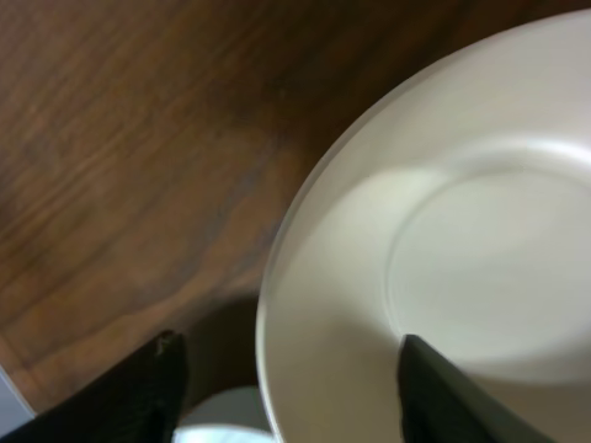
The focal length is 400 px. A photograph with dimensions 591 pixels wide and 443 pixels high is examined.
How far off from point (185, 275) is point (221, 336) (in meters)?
0.034

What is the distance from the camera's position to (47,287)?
8.02 inches

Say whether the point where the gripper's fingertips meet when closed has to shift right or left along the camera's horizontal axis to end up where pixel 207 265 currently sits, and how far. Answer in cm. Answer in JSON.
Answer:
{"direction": "left", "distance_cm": 3.8}

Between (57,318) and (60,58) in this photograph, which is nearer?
(60,58)

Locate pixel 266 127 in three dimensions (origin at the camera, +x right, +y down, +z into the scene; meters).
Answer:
(-0.012, -0.039, 0.167)

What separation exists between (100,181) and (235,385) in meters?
0.117

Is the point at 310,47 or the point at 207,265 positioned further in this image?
the point at 207,265

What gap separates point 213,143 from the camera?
17.3 cm

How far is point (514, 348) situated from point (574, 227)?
2.13 inches

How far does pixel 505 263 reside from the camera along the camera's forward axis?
15.9 centimetres

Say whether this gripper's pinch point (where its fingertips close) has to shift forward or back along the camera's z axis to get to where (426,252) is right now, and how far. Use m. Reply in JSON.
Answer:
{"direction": "forward", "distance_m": 0.069}

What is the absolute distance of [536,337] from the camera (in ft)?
0.532

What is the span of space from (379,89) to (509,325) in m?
0.108

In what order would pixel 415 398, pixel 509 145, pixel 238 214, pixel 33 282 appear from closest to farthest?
pixel 415 398
pixel 509 145
pixel 238 214
pixel 33 282

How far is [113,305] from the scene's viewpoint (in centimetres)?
19.8

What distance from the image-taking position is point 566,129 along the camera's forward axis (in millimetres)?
142

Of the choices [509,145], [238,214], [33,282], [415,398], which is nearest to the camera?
[415,398]

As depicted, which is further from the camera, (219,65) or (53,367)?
(53,367)

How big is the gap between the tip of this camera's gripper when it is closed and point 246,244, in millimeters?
89

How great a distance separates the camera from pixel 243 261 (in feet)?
0.591

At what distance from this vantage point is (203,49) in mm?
166

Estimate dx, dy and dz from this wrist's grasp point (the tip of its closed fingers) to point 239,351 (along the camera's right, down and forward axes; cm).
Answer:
(-2.4, 2.7, 9.4)

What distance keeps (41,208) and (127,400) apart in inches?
6.52

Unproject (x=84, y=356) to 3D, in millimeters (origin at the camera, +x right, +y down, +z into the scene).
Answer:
(-112, 71, 207)

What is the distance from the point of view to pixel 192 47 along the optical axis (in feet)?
0.547

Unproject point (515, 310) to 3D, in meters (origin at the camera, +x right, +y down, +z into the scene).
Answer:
(0.088, 0.036, 0.162)
